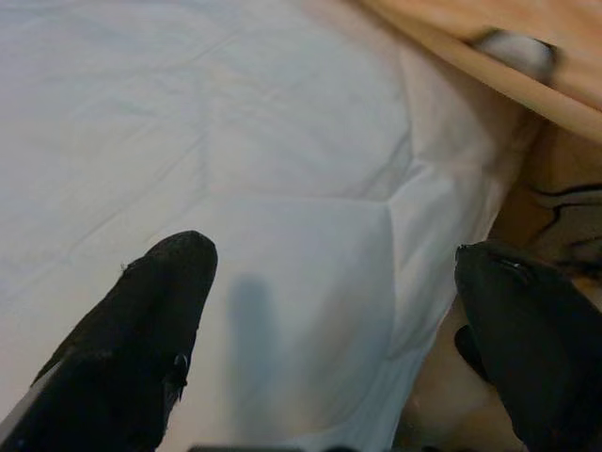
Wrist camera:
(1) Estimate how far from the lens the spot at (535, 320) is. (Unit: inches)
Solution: About 3 in
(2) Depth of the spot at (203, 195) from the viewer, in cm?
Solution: About 19 cm
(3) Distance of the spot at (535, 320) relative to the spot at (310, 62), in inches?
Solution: About 7 in
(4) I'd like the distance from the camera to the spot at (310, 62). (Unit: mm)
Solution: About 220 mm
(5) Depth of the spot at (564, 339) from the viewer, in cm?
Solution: About 6 cm
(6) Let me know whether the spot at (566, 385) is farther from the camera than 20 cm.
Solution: No
